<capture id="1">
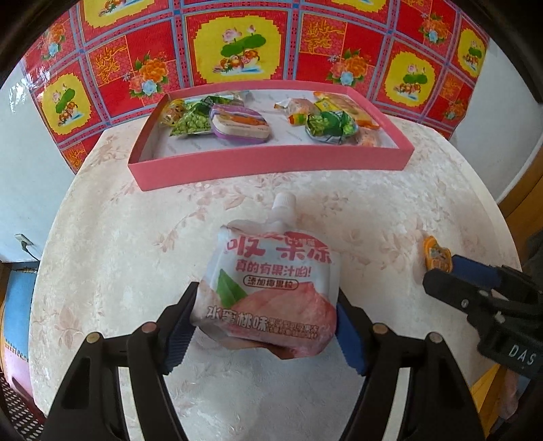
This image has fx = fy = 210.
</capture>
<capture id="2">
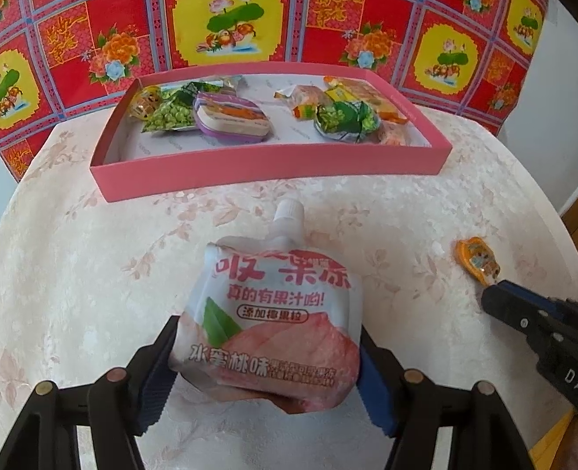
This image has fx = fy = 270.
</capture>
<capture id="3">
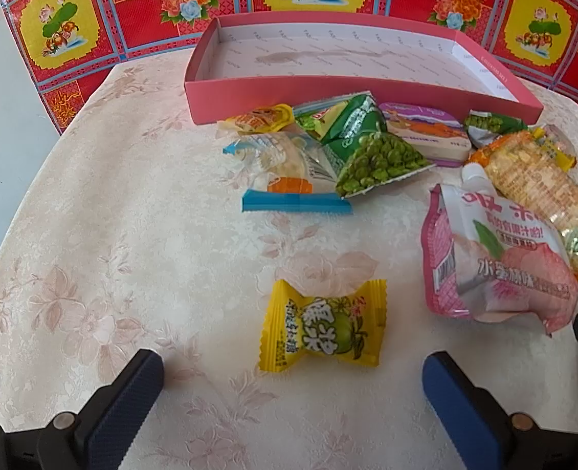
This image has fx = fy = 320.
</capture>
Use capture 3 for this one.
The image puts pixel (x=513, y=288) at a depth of 9.3 cm.
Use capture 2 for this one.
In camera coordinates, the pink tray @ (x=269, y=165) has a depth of 17.1 cm.
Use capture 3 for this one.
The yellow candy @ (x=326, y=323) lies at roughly 10.2 cm from the camera.
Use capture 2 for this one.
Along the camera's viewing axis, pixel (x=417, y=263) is 15.7 cm out.
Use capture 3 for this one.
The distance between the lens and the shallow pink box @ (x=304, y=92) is 18.4 cm.
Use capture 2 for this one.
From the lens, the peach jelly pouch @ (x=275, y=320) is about 9.3 cm away.
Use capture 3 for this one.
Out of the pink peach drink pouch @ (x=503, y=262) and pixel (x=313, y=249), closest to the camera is the pink peach drink pouch @ (x=503, y=262).
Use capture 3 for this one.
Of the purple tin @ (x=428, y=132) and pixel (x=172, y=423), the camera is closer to pixel (x=172, y=423).
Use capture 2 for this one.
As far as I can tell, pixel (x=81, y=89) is 21.2 cm from the camera.
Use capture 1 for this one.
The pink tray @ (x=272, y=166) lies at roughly 16.9 cm from the camera.
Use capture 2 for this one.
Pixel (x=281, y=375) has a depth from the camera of 8.2 cm.
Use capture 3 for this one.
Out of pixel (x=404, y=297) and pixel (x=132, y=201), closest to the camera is pixel (x=404, y=297).
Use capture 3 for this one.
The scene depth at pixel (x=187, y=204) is 15.7 cm.
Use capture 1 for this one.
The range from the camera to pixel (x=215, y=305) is 8.7 cm.
